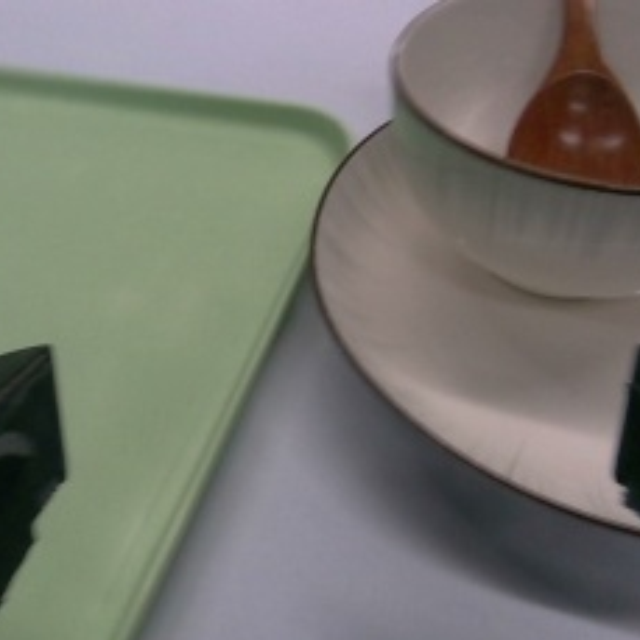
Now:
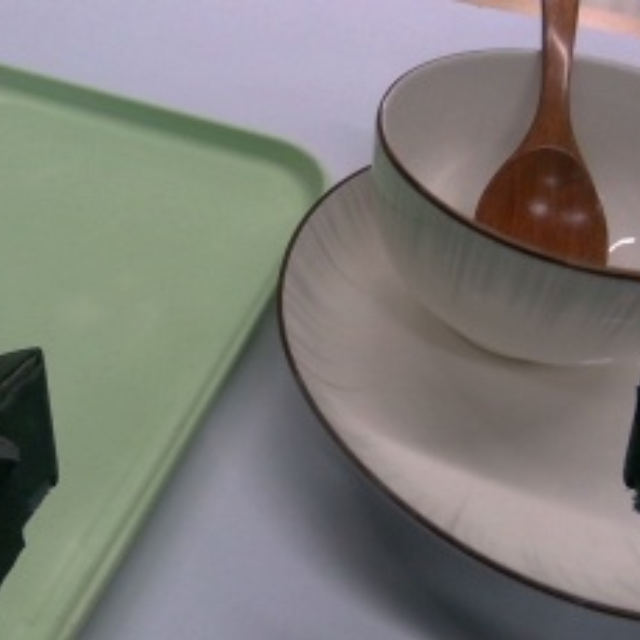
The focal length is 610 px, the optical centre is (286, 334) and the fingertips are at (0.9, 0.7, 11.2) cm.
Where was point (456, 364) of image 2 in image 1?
[501, 310]
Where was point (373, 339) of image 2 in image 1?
[413, 293]
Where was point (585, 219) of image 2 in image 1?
[624, 141]
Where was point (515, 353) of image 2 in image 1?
[561, 292]
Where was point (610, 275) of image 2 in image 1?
out of view
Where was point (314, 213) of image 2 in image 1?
[340, 175]
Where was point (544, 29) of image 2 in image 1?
out of view
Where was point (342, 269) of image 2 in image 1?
[374, 227]
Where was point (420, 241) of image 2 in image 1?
[448, 188]
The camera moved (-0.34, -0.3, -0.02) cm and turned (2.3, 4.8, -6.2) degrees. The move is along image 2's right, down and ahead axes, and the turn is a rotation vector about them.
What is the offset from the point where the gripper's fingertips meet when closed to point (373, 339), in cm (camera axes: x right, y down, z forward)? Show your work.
In image 1: (413, 293)
Lens distortion: small
Without the rotation = (413, 293) rotated by (-2.3, -4.8, 6.2) degrees = (363, 329)
Shift in x = 363 - 373 = -10 px
Pixels from centre = 363 - 286 = 77 px
Depth = (focal length * move right - pixels from centre * move ahead) / shift = (610 * (-0.34) - 77 * (-0.02)) / (-10) = (-207.4 - (-1.54)) / (-10) = -205.86 / (-10) = 20.6 cm
Right of the camera = (x - centre x) * depth / focal length = (373 - 286) * 20.6 / 610 = 2.9 cm
Down from the camera = (y - centre y) * depth / focal length = (339 - 334) * 20.6 / 610 = 0.2 cm
Offset = (right, down, depth) - fingertips = (2.9, 0.2, 20.6) - (0.9, 0.7, 11.2) = (2.0, -0.5, 9.4) cm
If I closed now, would that point be between the fingertips? no
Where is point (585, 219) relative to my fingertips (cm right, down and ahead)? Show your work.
In image 1: (624, 141)
Lens distortion: small, but the shift is too small to rely on once the turn is undone
Depth ~ 19.1 cm
Right of the camera = (x - centre x) * depth / focal length = (585 - 286) * 19.1 / 610 = 9.4 cm
Down from the camera = (y - centre y) * depth / focal length = (219 - 334) * 19.1 / 610 = -3.6 cm
Offset = (right, down, depth) - fingertips = (9.4, -3.6, 19.1) - (0.9, 0.7, 11.2) = (8.5, -4.3, 7.9) cm
If I closed now, would that point be between the fingertips? no
